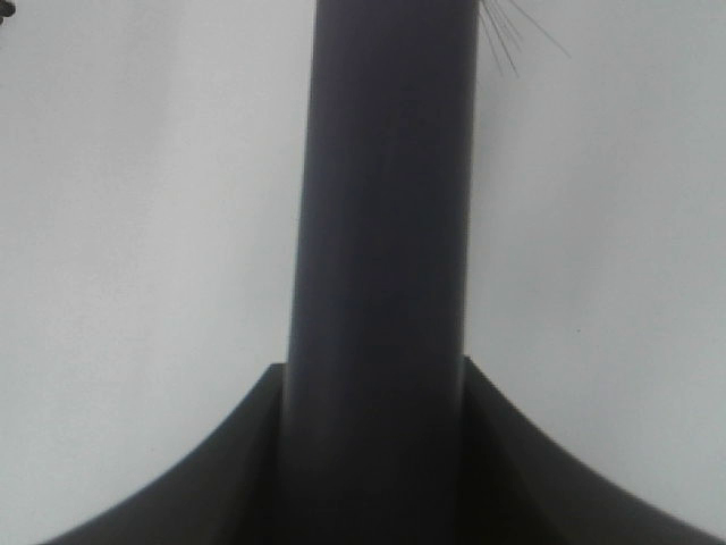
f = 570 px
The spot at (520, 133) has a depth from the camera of 28.4 cm.
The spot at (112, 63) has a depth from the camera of 25.1 cm.
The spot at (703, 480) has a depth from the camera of 32.8 cm.
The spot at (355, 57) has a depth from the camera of 8.8 cm.
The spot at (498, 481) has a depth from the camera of 7.7 cm.
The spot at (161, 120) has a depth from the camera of 25.7 cm.
